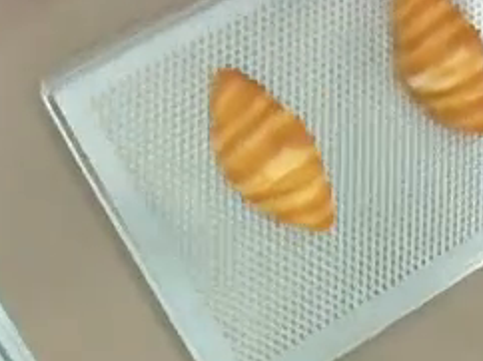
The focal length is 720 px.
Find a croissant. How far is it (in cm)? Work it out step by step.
Location: (268, 154)
Edges: (210, 98), (333, 220)
Apparent size = √((333 - 210)² + (220 - 98)²) = 173 px
Real size ≈ 13.2 cm
Distance = focal length × real size / apparent size = 720 × 13.2 / 173 = 54.9 cm
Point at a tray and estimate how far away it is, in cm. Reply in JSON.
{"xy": [268, 304], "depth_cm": 58.3}
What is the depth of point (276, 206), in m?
0.540
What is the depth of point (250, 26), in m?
0.554
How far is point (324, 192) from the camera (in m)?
0.549
